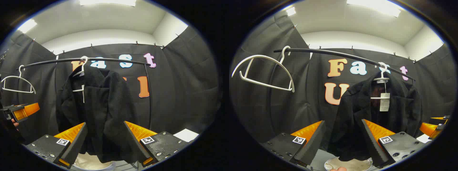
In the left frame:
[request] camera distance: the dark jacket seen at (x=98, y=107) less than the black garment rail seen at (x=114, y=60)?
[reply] Yes
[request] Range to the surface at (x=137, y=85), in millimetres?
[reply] Around 1033 mm
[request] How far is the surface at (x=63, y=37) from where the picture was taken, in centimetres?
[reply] Around 146.3 cm
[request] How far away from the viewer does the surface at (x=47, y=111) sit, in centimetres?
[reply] Around 75.4 cm
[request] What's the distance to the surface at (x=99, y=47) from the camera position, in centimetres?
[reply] Around 122.8 cm
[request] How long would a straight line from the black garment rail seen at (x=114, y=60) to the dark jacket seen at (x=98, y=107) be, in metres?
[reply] Around 0.330 m
